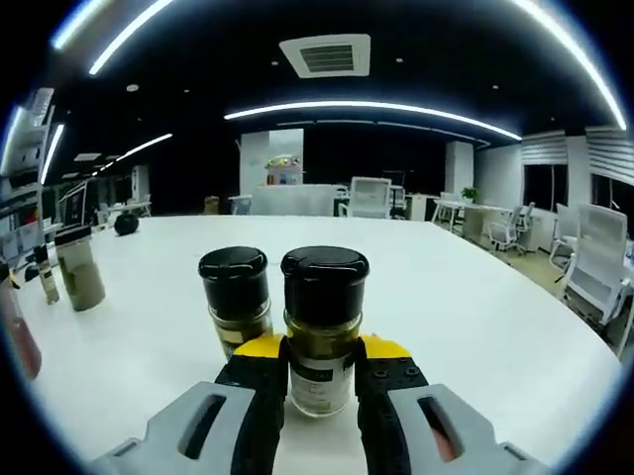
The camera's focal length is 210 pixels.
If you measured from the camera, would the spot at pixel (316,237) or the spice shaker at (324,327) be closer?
The spice shaker at (324,327)
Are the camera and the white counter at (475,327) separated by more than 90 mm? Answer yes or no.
Yes
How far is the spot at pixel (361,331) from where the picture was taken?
Roughly 206 mm
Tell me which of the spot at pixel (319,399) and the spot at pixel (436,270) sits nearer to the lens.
The spot at pixel (319,399)
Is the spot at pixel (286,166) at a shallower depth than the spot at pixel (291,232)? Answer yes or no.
No
